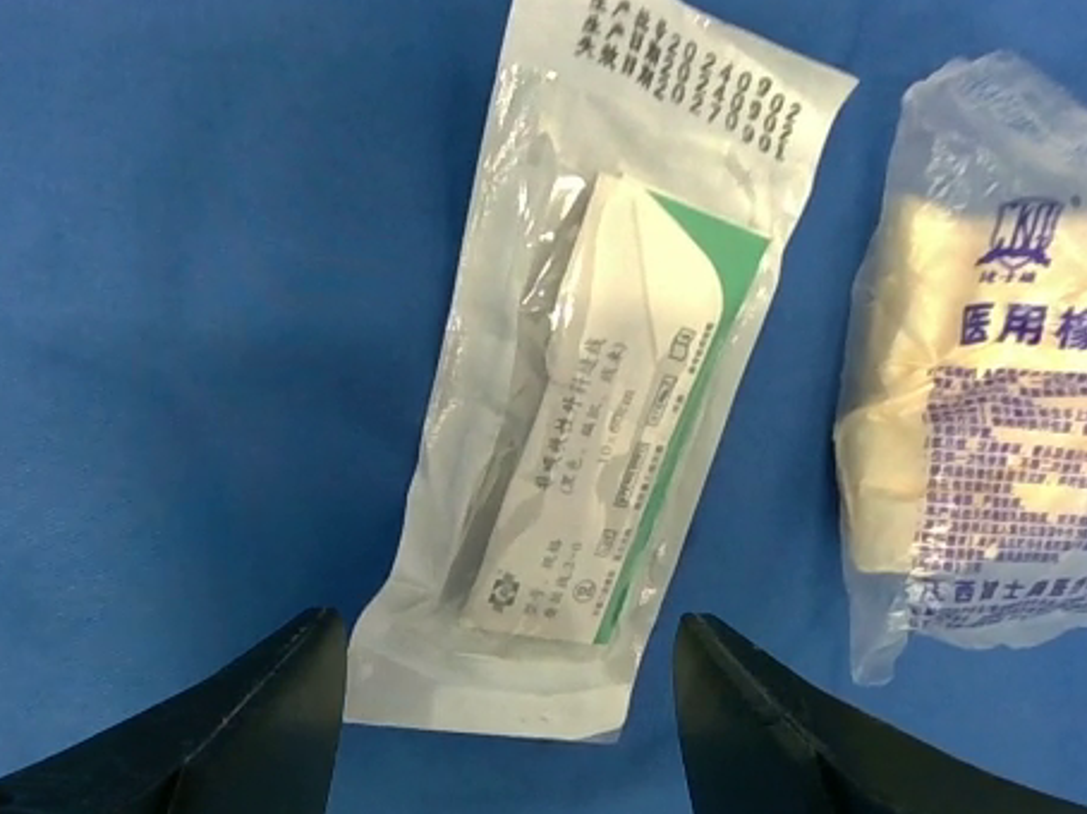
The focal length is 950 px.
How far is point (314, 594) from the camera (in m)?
0.161
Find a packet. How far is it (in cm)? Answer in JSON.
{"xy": [654, 132], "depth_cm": 15.1}
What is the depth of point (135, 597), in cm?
15.1
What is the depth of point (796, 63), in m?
0.155
